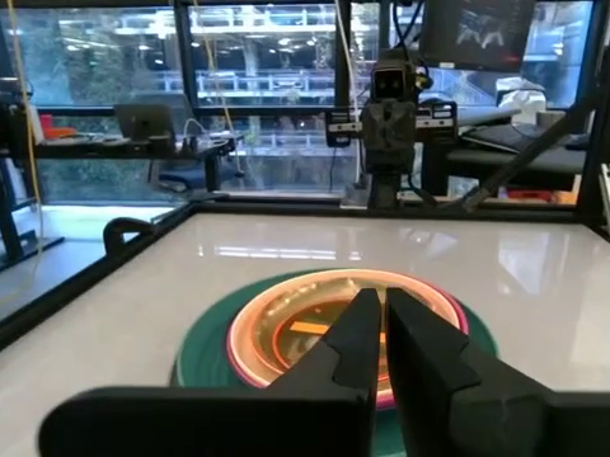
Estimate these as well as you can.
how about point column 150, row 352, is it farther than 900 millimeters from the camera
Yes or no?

No

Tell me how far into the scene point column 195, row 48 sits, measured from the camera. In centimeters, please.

286.7 centimeters

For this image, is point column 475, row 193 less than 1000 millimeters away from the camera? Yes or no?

Yes

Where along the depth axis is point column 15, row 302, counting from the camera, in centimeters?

212.4 centimeters

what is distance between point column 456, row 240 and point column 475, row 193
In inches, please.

5.4 inches

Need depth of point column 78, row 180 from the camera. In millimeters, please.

3295 millimeters

